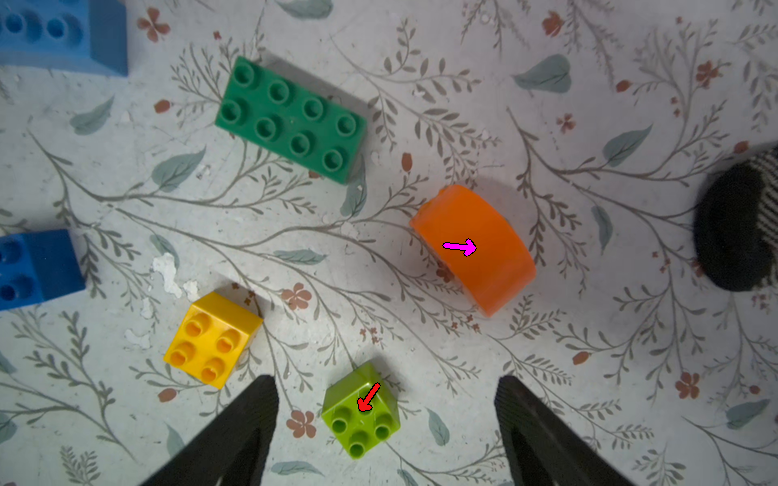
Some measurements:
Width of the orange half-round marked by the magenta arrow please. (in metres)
0.032 metres
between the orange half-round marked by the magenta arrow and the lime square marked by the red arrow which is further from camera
the lime square
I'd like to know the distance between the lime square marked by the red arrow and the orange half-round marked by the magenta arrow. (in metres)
0.098 metres
